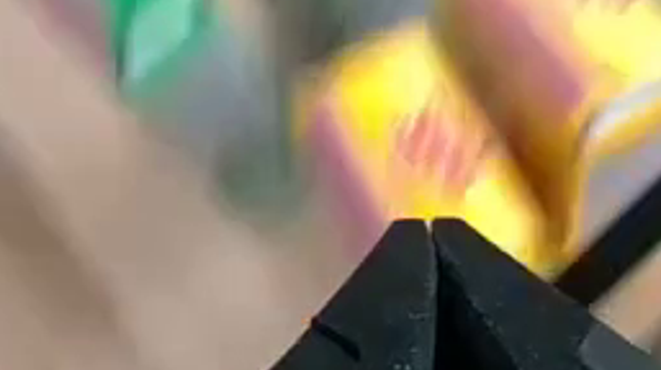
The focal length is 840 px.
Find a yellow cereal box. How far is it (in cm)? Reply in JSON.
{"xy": [397, 132], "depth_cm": 19.9}
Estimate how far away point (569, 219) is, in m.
0.202
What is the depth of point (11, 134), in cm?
38.7
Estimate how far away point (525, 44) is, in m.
0.208
